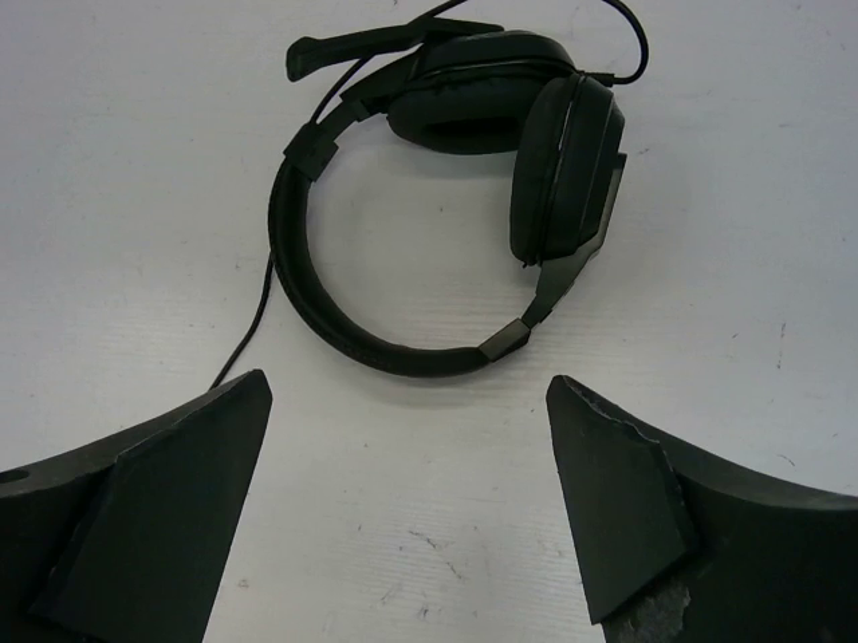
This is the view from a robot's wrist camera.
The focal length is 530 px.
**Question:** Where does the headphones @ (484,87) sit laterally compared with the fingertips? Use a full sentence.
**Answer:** The arm's lateral step to align the jaws with the headphones is 3.1 centimeters to the right.

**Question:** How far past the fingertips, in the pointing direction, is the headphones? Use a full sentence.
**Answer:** The fingertips would draw even with the headphones after a forward move of 15.6 centimeters.

